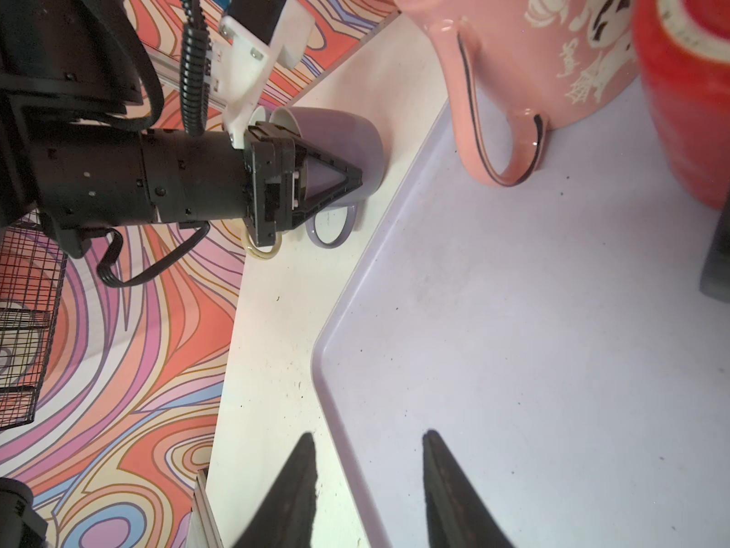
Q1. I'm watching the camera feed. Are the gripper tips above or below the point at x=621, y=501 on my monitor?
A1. The gripper tips appear above the point at x=621, y=501 in the 2D image.

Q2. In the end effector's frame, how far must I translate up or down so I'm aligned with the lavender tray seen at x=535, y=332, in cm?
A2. In the end effector's frame, the vertical correction needed to align with the lavender tray seen at x=535, y=332 is 2.1 cm down.

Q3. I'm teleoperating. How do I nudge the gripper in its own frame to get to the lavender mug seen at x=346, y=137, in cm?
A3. Should be 1.2 cm to the left, 6.6 cm up and 22.6 cm forward.

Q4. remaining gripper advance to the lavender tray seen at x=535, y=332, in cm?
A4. 8.0 cm ahead.

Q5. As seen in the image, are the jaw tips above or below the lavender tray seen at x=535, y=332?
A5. In the image, the jaw tips are below the lavender tray seen at x=535, y=332.

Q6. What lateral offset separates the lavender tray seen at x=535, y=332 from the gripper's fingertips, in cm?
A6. Maybe 10.1 cm to the right.

